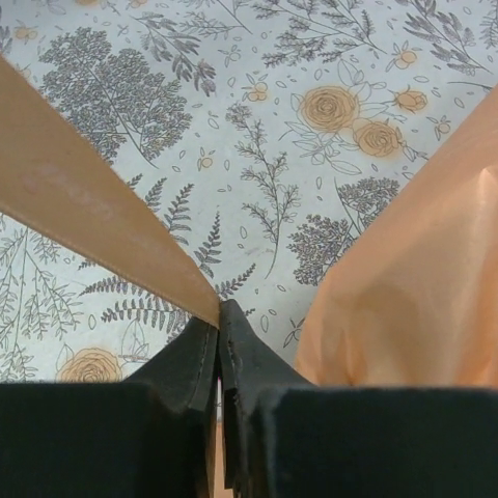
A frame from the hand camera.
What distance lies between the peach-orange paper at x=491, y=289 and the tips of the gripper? 10.3 cm
